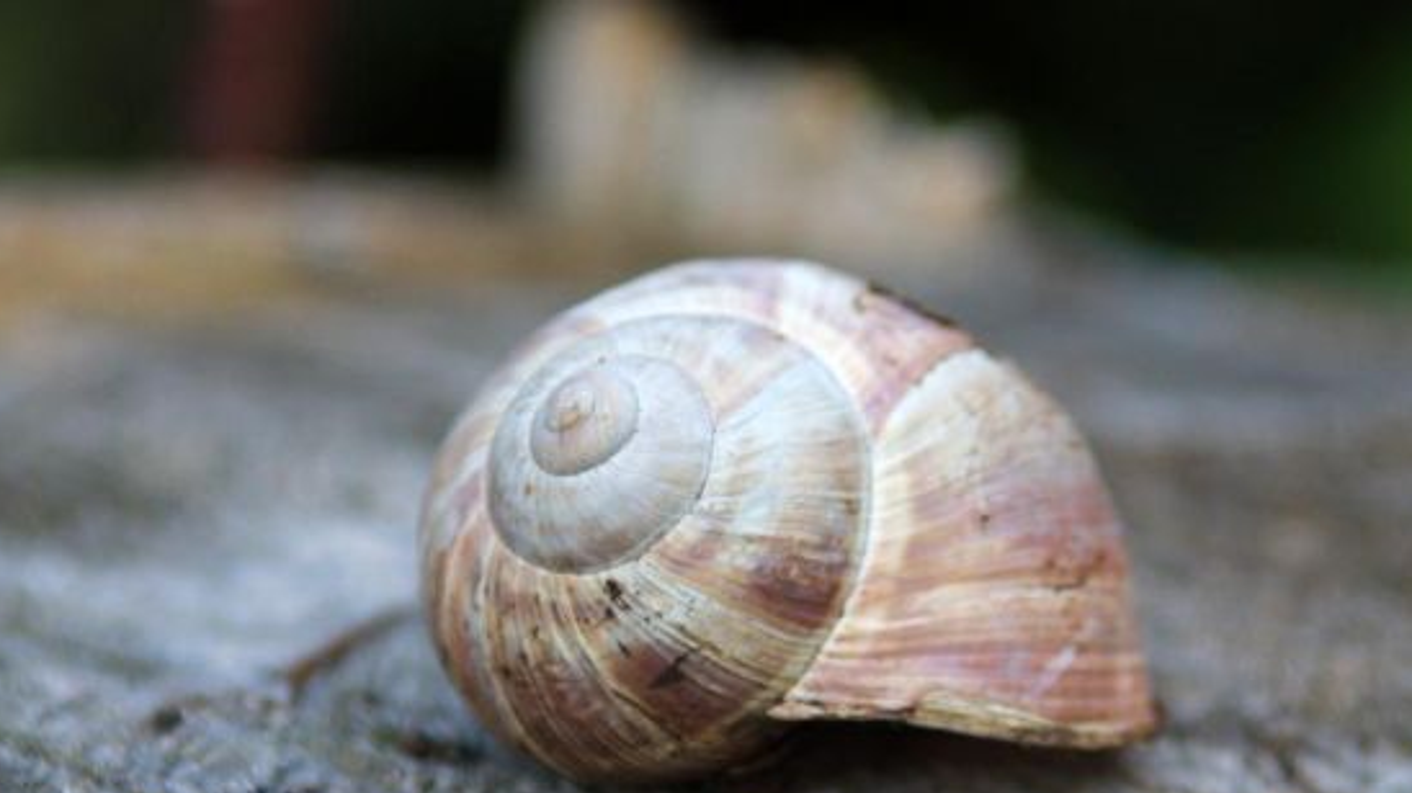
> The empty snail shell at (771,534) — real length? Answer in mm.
38
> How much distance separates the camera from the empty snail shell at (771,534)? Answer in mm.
142
